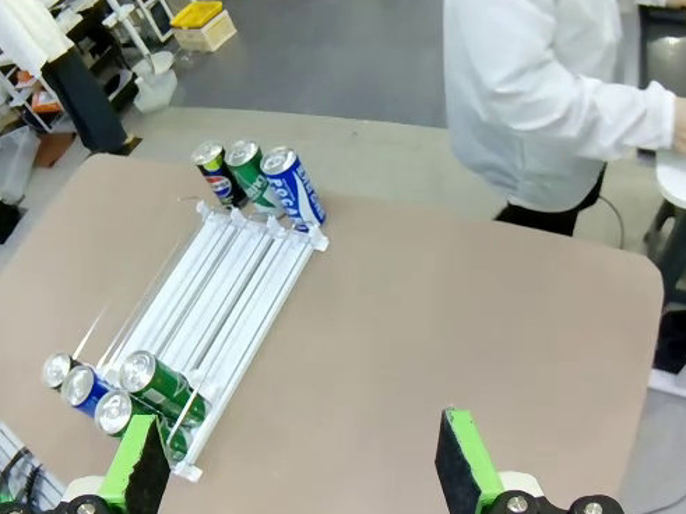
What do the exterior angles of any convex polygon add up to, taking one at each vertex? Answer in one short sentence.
They add up to 360 degrees.
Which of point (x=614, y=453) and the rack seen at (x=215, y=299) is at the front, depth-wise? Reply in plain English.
When point (x=614, y=453) and the rack seen at (x=215, y=299) are compared by distance to the camera, the closer is point (x=614, y=453).
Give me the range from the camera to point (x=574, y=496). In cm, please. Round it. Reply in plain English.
Measured from the camera, point (x=574, y=496) is 44 centimeters away.
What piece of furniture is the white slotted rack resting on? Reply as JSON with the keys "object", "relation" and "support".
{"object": "white slotted rack", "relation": "on", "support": "table"}
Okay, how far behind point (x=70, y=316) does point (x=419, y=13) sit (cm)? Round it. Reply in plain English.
With point (x=70, y=316) set to zero depth, point (x=419, y=13) sits at 155 centimeters.
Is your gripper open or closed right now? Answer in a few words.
It is open
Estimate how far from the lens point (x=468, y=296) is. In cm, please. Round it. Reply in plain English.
From the viewpoint of this photo, point (x=468, y=296) is 62 centimeters away.
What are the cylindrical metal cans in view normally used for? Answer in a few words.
Holding drinks
